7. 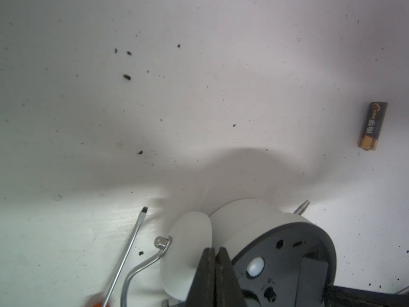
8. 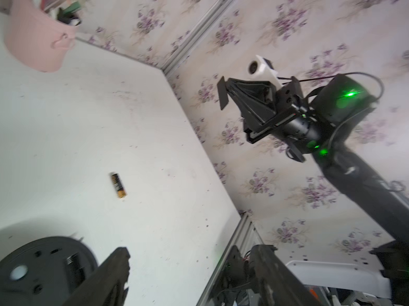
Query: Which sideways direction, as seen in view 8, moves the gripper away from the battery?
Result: right
